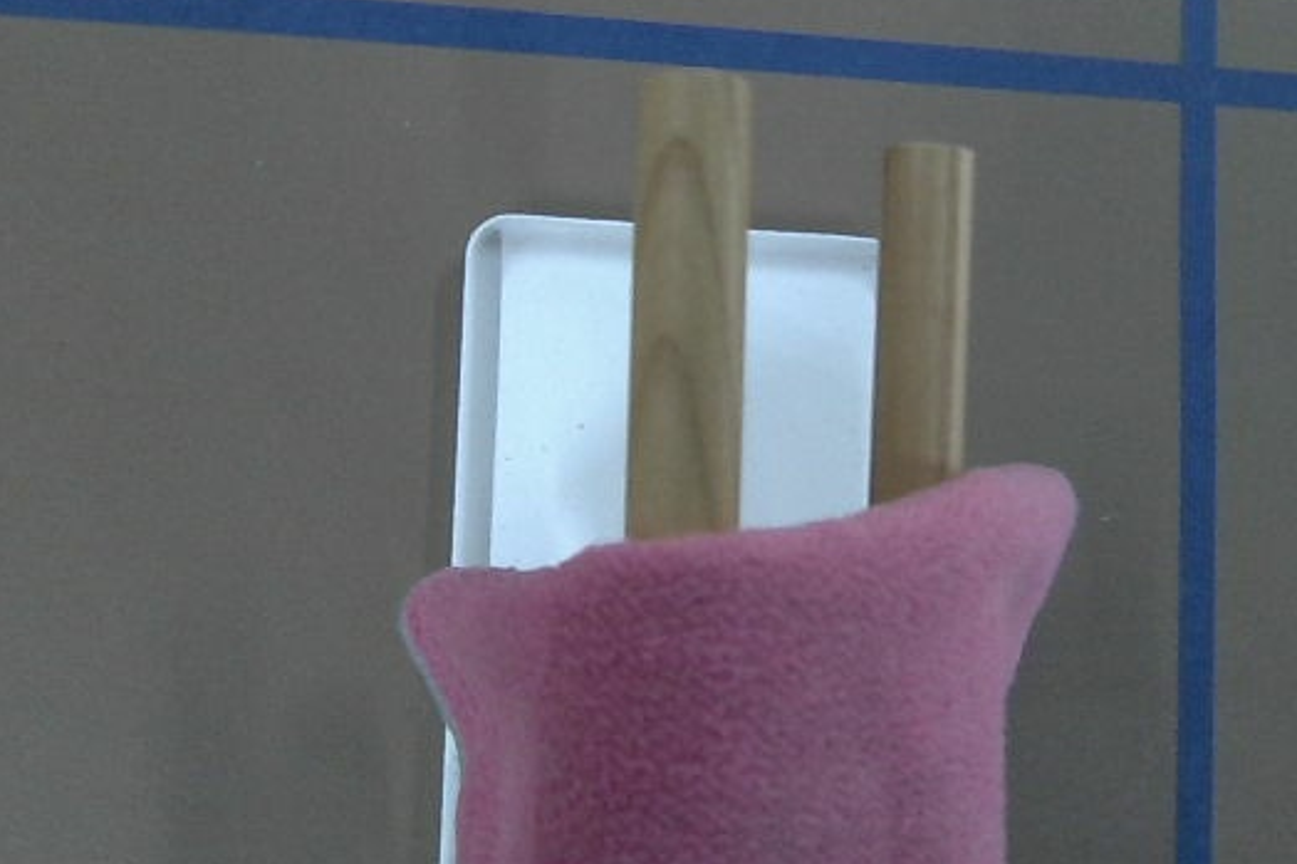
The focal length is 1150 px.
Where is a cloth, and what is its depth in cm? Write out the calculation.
Location: (733, 736)
Opposite edges: (461, 797), (1004, 708)
Size in pixels = sqrt((1004 - 461)^2 + (797 - 708)^2) = 550 px
Actual size: about 7.1 cm
Depth = focal length * actual size / size in pixels = 1150 * 7.1 / 550 = 14.8 cm
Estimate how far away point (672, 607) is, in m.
0.140
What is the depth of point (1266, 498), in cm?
30.5
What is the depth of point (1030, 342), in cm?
29.5
